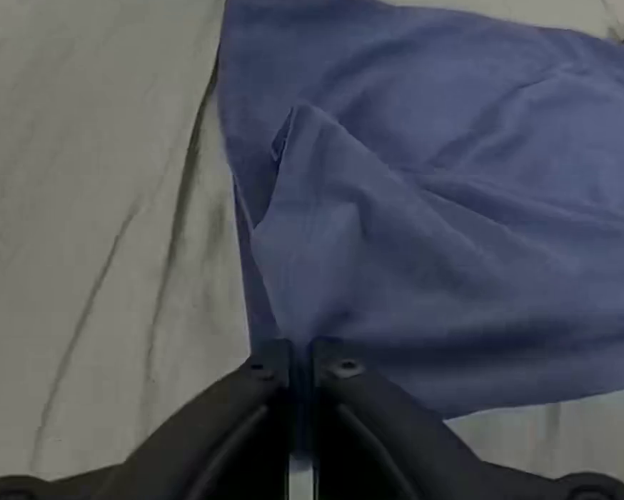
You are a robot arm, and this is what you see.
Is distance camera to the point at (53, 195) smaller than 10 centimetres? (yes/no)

no

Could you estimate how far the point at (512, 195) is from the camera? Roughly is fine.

22 centimetres

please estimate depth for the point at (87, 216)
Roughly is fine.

20 centimetres

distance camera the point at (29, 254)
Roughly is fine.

19 centimetres

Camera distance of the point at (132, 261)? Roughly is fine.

20 centimetres

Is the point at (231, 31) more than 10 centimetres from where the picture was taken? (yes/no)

yes

